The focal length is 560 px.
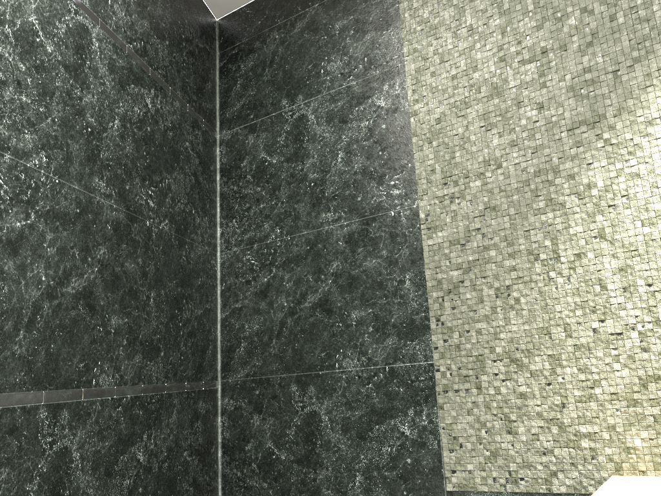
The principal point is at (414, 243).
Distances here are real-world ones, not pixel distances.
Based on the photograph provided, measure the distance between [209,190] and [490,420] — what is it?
1.56 meters

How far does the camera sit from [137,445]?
68.9 inches

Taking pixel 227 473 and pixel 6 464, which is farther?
pixel 227 473

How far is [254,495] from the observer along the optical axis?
7.20 feet

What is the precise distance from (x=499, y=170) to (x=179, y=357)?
4.38 feet

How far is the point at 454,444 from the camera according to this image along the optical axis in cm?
180

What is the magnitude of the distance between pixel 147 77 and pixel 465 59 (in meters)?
1.14

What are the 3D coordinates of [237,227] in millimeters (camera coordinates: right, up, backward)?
(-775, 73, -2468)

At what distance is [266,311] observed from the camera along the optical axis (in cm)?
231

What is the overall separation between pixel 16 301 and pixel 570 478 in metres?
1.50

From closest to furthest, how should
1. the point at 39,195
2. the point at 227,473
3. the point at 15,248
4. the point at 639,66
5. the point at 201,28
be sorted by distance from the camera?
the point at 15,248 → the point at 39,195 → the point at 639,66 → the point at 227,473 → the point at 201,28

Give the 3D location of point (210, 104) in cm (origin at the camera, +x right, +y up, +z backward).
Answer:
(-94, 63, -258)

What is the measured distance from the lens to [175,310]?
2068mm

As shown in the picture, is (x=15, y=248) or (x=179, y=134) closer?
(x=15, y=248)

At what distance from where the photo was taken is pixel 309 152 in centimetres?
232

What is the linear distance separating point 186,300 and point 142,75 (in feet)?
2.74

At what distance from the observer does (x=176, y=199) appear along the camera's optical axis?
7.09 ft

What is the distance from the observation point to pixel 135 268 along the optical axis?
72.0 inches

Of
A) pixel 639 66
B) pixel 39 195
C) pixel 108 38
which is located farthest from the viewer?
pixel 108 38

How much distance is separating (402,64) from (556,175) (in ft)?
2.55

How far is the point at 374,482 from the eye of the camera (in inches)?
76.1

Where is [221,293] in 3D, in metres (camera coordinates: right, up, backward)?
(-0.85, -0.22, -2.46)
